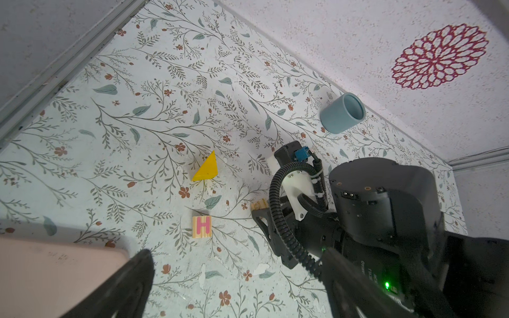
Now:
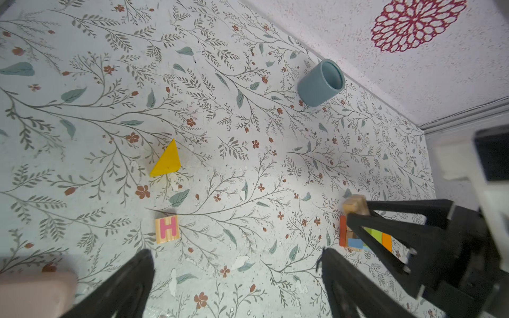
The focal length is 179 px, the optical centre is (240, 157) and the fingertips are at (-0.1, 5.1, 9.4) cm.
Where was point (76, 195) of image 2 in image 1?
[135, 188]
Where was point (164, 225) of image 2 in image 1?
[200, 222]
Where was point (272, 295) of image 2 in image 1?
[289, 307]
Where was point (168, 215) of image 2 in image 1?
[203, 215]
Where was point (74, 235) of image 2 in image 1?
[130, 220]
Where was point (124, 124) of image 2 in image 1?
[174, 136]
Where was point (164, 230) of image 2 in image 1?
[200, 227]
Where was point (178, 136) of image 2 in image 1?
[215, 149]
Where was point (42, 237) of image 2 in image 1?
[108, 218]
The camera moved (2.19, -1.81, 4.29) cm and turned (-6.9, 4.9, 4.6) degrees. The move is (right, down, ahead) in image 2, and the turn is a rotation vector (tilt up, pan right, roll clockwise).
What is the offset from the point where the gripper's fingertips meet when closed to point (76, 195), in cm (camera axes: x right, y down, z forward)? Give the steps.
Match in image 1: (135, 188)
Lens distortion: small
Corrected for the turn = (135, 188) rotated by (6.9, -4.9, -4.6) degrees = (117, 176)
Parallax in x = 117 − 76 = 41 px
Pixels from centre = 117 − 240 = -123 px
Depth = (focal length × move right − pixels from centre × move ahead) / parallax = (179 × 2.19 − (-123) × 4.29) / 41 = (392.01 − (-527.67)) / 41 = 919.68 / 41 = 22.4 cm
Right of the camera ≈ -20.4 cm
Down from the camera ≈ 4.5 cm
From the fingertips = (right, down, depth) − fingertips = (-20.4, 4.5, 22.4) − (-0.1, 5.1, 9.4) = (-20.3, -0.6, 13.0) cm
Between the fingers? no
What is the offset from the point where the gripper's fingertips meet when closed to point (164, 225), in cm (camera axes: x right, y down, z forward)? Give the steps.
Match in image 1: (200, 222)
Lens distortion: small
Corrected for the turn = (200, 222) rotated by (6.9, -4.9, -4.6) degrees = (190, 203)
Parallax in x = 190 − 164 = 26 px
Pixels from centre = 190 − 240 = -50 px
Depth = (focal length × move right − pixels from centre × move ahead) / parallax = (179 × 2.19 − (-50) × 4.29) / 26 = (392.01 − (-214.5)) / 26 = 606.51 / 26 = 23.3 cm
Right of the camera ≈ -9.8 cm
Down from the camera ≈ 8.3 cm
From the fingertips = (right, down, depth) − fingertips = (-9.8, 8.3, 23.3) − (-0.1, 5.1, 9.4) = (-9.7, 3.2, 13.9) cm
Between the fingers? no
